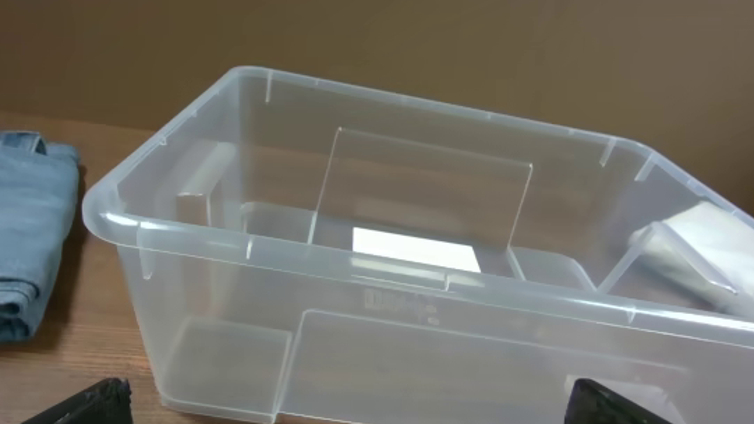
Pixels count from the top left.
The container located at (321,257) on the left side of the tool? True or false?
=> True
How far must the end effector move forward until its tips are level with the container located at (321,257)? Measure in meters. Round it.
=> 0.08 meters
